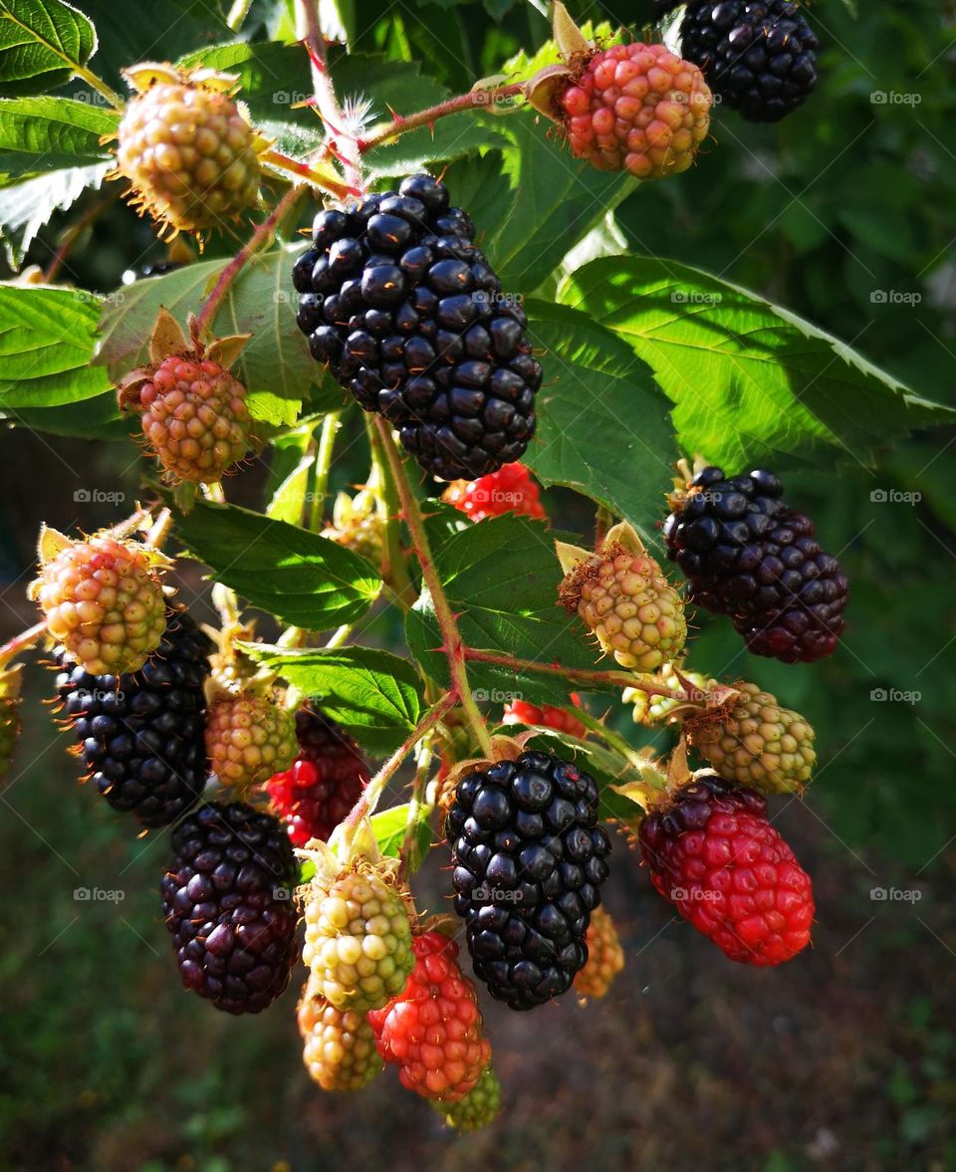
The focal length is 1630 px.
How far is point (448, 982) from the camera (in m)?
0.161
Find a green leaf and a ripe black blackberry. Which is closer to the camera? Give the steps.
Green leaf: at (599, 418), depth ≈ 17.7 cm
Ripe black blackberry: at (419, 327), depth ≈ 14.6 cm
Comparison: 14.6 < 17.7
Answer: ripe black blackberry
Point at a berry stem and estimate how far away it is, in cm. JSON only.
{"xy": [436, 590], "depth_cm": 16.8}
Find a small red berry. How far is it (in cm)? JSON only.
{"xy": [729, 872], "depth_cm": 16.4}
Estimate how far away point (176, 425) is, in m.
0.147
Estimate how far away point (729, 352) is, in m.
0.186
